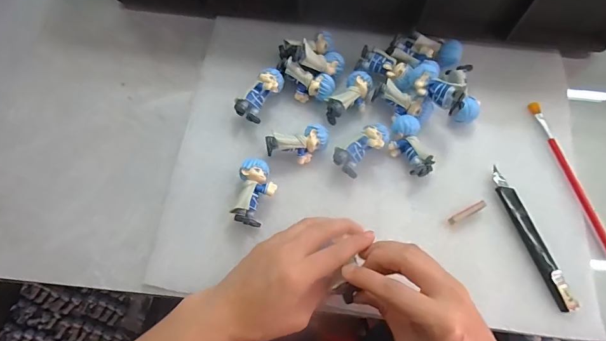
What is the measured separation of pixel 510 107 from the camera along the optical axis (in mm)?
389

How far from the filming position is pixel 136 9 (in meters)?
0.447

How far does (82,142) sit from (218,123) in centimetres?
14.3

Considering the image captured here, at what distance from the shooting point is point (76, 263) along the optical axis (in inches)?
12.68

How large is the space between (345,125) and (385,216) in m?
0.105

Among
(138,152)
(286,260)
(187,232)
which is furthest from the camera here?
(138,152)

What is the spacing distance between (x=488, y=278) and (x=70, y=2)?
1.812 ft

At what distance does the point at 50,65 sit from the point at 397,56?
389mm

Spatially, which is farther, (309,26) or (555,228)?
(309,26)

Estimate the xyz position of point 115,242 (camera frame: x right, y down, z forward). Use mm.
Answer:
(-173, 67, 330)

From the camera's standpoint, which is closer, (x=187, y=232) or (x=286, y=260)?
(x=286, y=260)

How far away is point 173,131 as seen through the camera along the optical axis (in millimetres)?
371

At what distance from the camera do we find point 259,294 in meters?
0.255

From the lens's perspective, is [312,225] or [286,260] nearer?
[286,260]

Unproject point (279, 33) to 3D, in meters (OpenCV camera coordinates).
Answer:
(-0.027, -0.160, 0.422)

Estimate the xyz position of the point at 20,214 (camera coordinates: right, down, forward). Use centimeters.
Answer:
(-27.5, 4.4, 35.0)

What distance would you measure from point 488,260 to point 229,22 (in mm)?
381

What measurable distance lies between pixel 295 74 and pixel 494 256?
0.264 meters

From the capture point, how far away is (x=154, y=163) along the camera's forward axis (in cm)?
35.8

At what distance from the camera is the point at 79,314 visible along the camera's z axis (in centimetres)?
96.6

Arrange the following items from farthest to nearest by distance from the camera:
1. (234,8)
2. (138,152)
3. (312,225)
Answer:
(234,8) → (138,152) → (312,225)

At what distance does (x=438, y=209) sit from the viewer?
1.149 feet

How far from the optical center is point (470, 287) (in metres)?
0.323
